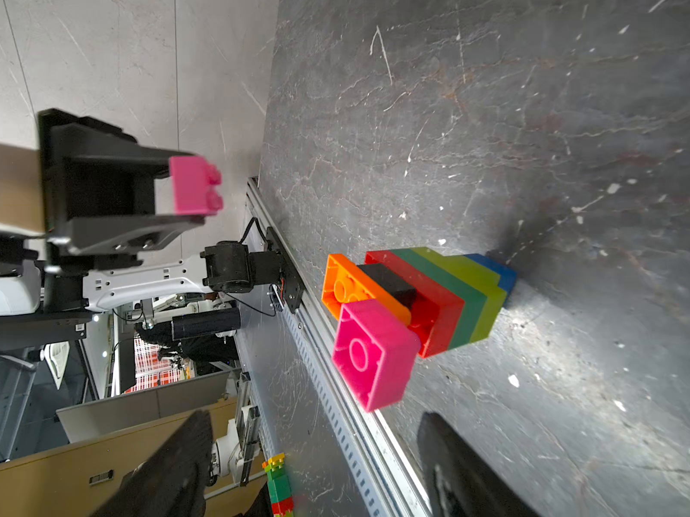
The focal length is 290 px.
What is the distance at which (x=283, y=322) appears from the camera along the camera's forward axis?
628mm

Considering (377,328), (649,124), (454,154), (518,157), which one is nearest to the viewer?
(377,328)

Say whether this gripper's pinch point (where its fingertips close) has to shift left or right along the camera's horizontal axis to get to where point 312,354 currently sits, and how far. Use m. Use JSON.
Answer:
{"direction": "left", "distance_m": 0.052}

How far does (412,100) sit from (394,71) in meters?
0.042

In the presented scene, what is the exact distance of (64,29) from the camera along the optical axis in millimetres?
464

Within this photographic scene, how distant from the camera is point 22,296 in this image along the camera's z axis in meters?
0.282

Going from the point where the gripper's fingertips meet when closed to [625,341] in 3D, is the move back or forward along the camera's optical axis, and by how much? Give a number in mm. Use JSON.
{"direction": "forward", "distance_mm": 81}

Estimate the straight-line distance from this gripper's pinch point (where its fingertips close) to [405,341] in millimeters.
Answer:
51

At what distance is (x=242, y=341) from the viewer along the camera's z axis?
3.302 feet

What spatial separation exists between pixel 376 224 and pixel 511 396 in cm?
19.7

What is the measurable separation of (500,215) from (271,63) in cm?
64.1

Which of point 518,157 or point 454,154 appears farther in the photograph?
point 454,154

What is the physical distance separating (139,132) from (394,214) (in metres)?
0.612

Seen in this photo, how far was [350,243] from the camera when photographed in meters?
0.392

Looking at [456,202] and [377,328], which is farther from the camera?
[456,202]

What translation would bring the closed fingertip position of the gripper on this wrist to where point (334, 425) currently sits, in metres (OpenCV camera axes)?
(-0.011, 0.194, 0.362)

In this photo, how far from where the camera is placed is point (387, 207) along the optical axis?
0.327m

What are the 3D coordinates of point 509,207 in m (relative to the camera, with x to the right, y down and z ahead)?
(0.117, -0.034, 0.221)

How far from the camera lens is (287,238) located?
57.8 cm

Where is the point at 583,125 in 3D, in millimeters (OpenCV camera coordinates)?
(139, -73, 184)

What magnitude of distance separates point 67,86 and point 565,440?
0.842 m

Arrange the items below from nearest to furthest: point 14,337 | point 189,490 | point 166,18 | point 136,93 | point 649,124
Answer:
1. point 189,490
2. point 649,124
3. point 14,337
4. point 166,18
5. point 136,93

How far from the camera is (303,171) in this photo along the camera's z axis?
0.497m

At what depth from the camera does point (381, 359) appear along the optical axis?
12.7cm

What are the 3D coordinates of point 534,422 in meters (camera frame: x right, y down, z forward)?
(0.132, 0.108, 0.217)

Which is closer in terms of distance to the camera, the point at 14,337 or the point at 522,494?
the point at 522,494

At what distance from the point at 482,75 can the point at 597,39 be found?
2.65 inches
